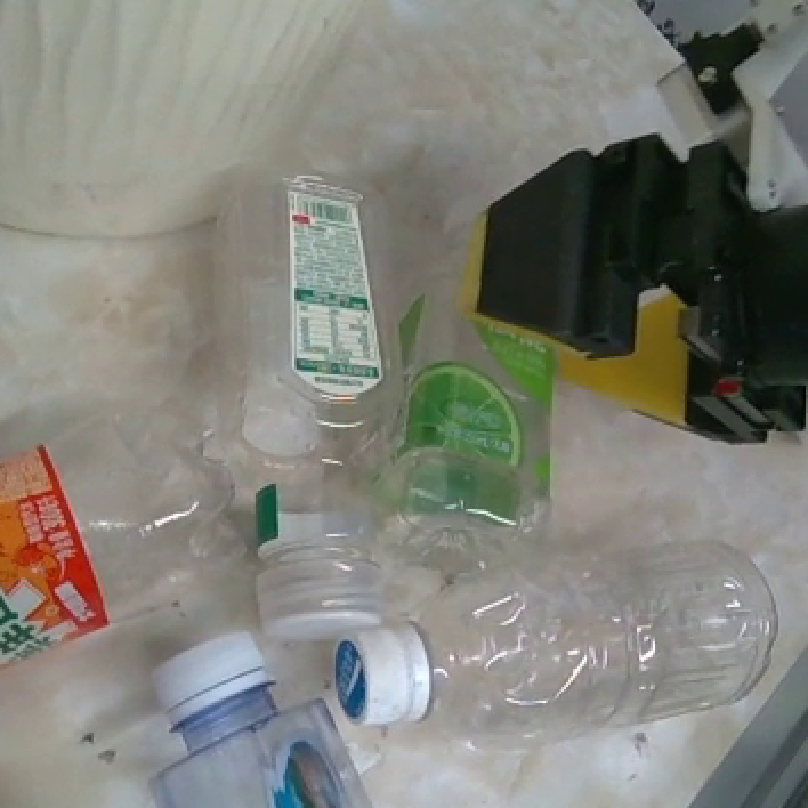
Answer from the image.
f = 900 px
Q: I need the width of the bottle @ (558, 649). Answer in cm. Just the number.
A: 5.8
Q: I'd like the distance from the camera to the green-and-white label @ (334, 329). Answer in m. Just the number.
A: 0.298
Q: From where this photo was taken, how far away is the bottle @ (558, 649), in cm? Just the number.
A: 28.8
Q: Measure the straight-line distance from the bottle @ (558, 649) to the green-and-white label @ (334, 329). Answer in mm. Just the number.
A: 127
